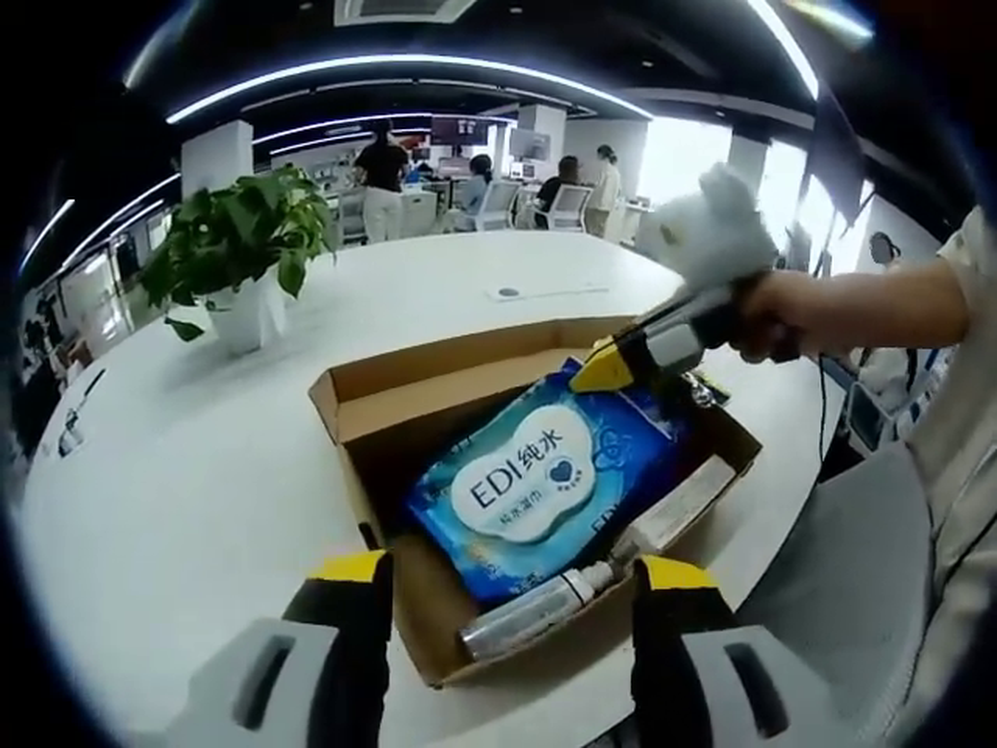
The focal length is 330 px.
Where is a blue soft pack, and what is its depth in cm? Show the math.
Pixel: (527, 490)
Endpoints: (499, 415), (591, 538)
Span in pixels = √((591 - 499)² + (538 - 415)²) = 154 px
True span ≈ 10.8 cm
Depth = focal length · true span / span in pixels = 330 · 10.8 / 154 = 23.1 cm
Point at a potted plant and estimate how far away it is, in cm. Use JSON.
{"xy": [265, 222], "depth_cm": 30.1}
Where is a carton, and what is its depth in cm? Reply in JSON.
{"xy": [469, 377], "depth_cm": 35.1}
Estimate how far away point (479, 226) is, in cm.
239.8
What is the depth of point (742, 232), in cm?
14.0
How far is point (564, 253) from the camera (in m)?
0.909
